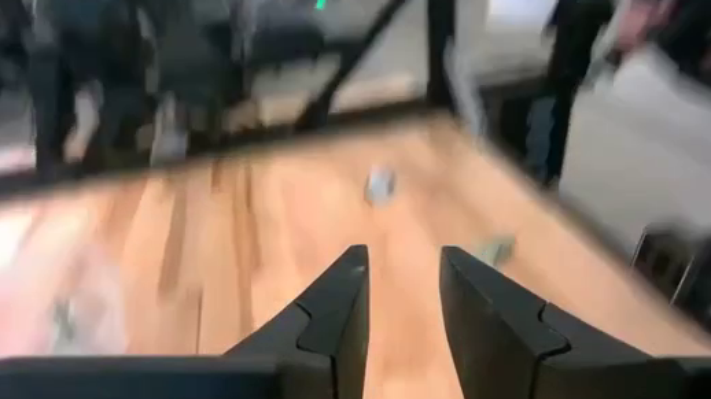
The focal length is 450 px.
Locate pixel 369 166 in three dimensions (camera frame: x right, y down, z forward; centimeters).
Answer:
(1.8, -4.2, 56.0)

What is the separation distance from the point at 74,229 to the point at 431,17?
507 mm

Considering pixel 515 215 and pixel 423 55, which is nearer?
pixel 515 215

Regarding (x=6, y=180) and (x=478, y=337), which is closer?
(x=478, y=337)

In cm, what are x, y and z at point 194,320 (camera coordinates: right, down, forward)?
(-13.5, 10.1, 37.6)

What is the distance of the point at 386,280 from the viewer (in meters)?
0.392

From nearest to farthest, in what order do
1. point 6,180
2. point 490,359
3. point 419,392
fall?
1. point 490,359
2. point 419,392
3. point 6,180

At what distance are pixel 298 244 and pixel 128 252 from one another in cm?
17.9

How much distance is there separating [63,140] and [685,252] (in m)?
0.485

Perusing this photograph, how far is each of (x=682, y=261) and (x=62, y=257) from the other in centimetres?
57.1

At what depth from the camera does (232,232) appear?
1.557ft

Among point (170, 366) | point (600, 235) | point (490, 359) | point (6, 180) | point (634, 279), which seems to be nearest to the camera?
point (170, 366)

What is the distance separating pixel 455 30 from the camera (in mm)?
583

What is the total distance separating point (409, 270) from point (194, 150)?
39.5 cm

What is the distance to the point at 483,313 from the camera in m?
0.077

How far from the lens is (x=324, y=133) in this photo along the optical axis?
655 mm

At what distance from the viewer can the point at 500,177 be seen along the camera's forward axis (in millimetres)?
509

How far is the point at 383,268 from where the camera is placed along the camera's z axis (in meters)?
0.404

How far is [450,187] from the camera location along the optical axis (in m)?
0.503

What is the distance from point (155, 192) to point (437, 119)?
1.300 feet

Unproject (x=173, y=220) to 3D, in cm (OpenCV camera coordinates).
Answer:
(-20.4, 2.3, 50.3)

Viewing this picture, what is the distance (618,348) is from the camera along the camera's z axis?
6.0cm

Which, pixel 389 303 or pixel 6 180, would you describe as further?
pixel 6 180
